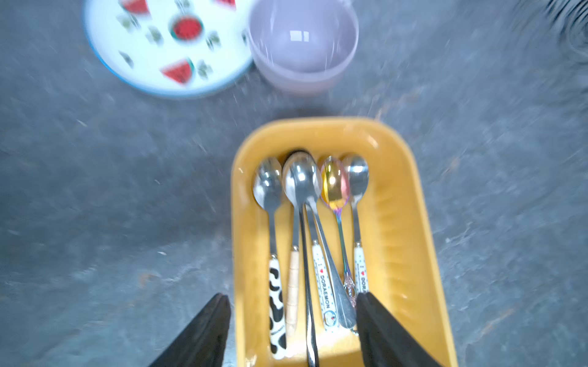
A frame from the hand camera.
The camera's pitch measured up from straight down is 15 deg.
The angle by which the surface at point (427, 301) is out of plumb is 3 deg.
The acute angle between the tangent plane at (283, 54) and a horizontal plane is 29 deg.
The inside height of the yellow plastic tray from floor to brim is 63 millimeters.
